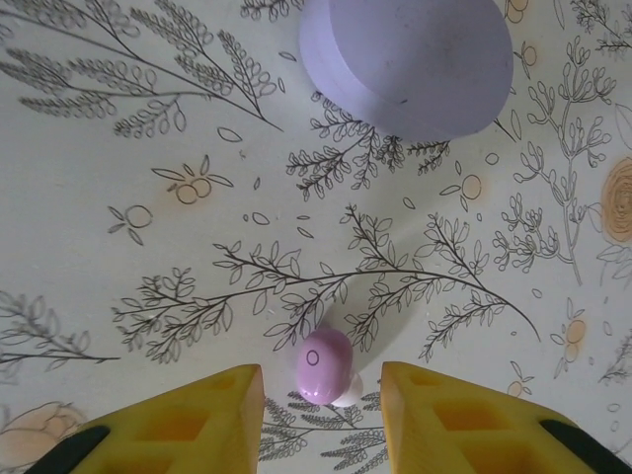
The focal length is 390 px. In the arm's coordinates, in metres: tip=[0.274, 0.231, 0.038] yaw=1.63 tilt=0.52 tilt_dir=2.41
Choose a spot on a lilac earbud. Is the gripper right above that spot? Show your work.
Lilac earbud: pixel (328, 380)
Spot straight below the gripper: (295, 352)
Error right in the picture ≈ 0.007 m
Error up in the picture ≈ -0.005 m
Picture right, in the arm's axes = (cos(yaw), sin(yaw)) = (cos(1.63), sin(1.63)) = (-0.059, 0.998)
Picture up, in the arm's axes = (-sin(yaw), cos(yaw)) = (-0.998, -0.059)
Move = error right * picture right + error up * picture up = 0.007 * (-0.059, 0.998) + (-0.005) * (-0.998, -0.059) = (0.005, 0.007) m
New position = tip + move = (0.274, 0.231) + (0.005, 0.007) = (0.279, 0.238) m
Distance to move = sqrt(0.005^2 + 0.007^2) = 0.009 m
Lined up (within 0.02 m)? 0.009 < 0.02, so yes
